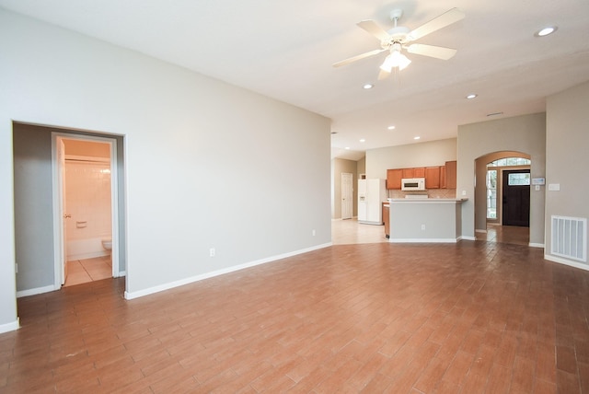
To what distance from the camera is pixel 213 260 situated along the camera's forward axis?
12.7 ft

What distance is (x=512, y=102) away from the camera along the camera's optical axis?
16.4 feet

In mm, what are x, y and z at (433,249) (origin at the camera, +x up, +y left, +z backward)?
(-1139, -3033, -5625)

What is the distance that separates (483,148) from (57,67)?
800 centimetres

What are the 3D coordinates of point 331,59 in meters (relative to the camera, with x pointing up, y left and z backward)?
(1.78, -0.48, -3.31)

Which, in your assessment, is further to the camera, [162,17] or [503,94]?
[503,94]

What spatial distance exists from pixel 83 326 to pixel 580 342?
14.4 feet

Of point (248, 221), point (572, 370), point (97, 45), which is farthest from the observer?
point (248, 221)

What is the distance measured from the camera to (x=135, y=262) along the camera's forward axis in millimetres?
3146

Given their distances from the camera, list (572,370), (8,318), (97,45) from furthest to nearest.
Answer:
1. (97,45)
2. (8,318)
3. (572,370)

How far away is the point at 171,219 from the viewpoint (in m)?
3.44

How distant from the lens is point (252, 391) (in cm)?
164

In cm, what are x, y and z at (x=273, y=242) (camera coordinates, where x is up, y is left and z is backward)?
(-85, 38, -477)

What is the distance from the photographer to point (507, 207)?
9219 millimetres

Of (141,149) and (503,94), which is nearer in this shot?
(141,149)

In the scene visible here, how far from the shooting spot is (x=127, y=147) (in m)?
3.06

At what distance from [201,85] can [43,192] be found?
2433mm

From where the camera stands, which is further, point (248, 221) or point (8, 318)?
point (248, 221)

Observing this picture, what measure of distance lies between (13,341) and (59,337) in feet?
1.13

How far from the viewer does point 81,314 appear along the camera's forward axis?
2.70m

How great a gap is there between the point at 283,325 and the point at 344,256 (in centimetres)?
277

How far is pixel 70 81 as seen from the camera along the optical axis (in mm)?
2689

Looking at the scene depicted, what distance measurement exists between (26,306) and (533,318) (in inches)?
211
